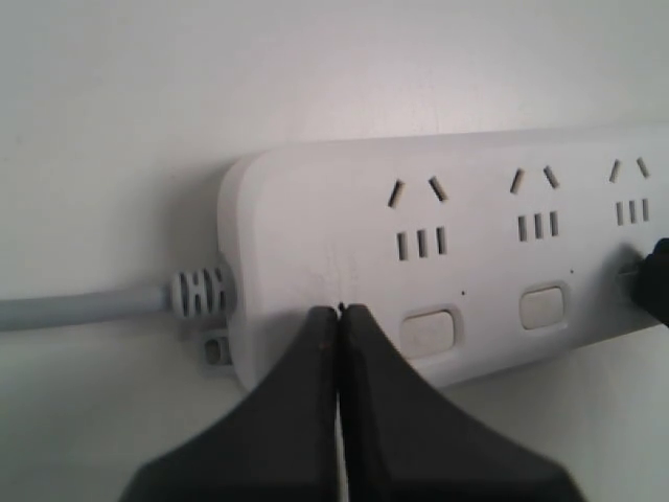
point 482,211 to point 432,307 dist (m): 0.03
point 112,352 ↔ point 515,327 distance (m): 0.11
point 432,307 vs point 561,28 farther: point 561,28
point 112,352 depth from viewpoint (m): 0.14
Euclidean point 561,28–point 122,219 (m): 0.17
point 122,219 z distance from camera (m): 0.14
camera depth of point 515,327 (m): 0.16
